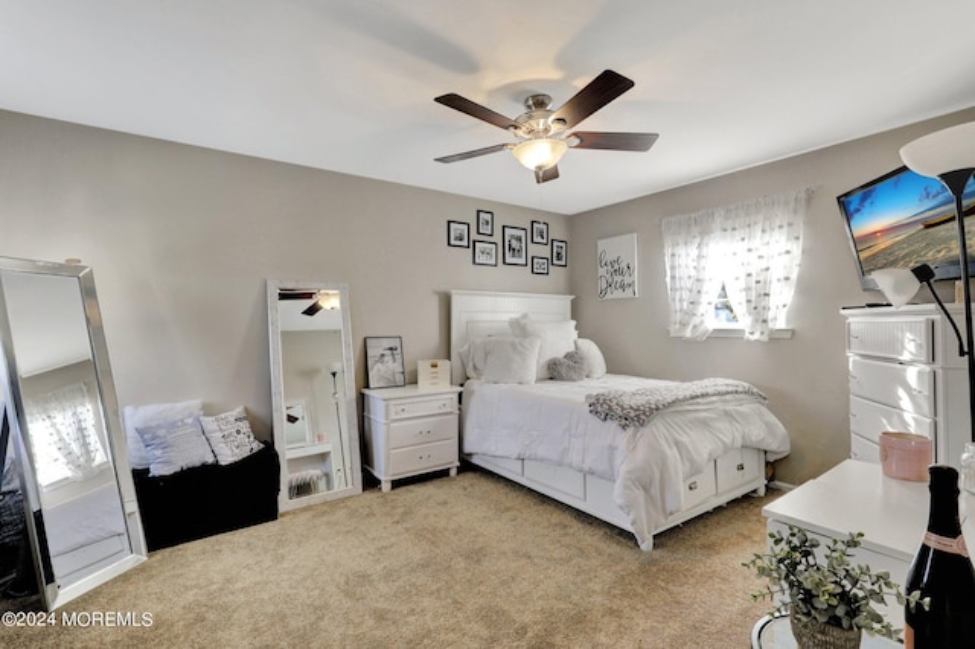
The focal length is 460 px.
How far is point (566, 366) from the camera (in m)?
3.943
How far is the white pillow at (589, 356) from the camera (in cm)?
419.1
